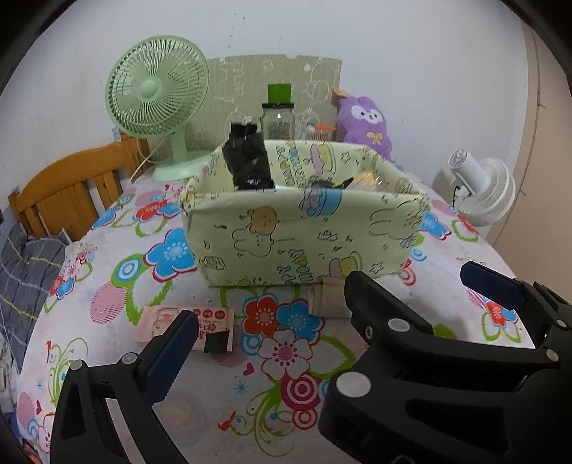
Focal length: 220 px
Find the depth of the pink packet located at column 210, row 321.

16.6 centimetres.

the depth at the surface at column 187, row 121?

34.4 centimetres.

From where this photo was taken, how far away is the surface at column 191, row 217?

14.0 centimetres.

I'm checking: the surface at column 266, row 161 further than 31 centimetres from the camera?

No.

